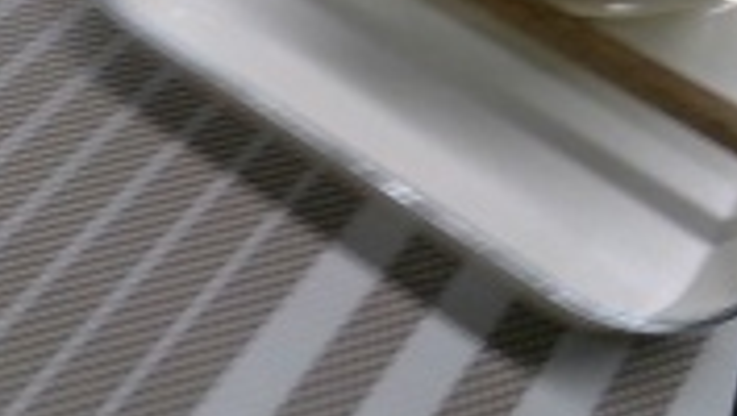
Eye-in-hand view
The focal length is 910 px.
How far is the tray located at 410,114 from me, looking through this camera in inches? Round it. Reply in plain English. The tray located at 410,114 lies at roughly 8in from the camera.
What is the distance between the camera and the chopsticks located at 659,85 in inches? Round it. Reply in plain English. The chopsticks located at 659,85 is at a depth of 7in.
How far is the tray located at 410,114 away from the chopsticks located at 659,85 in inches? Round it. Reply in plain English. The real-world distance between the tray located at 410,114 and the chopsticks located at 659,85 is approximately 2in.
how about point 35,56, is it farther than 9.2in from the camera no
